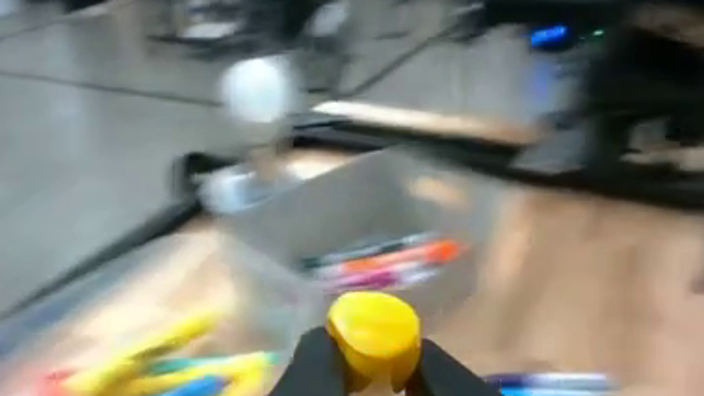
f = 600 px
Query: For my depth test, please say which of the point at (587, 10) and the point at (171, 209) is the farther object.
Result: point at (587, 10)
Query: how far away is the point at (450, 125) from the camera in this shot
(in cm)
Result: 80.9
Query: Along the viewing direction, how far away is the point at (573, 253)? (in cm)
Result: 54.3
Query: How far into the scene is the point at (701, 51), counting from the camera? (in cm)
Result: 21.8
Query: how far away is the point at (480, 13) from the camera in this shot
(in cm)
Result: 97.9
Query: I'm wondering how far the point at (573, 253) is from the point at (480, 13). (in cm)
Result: 55.0
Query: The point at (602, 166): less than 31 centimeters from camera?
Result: No
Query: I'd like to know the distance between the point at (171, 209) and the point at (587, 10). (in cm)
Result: 64.2
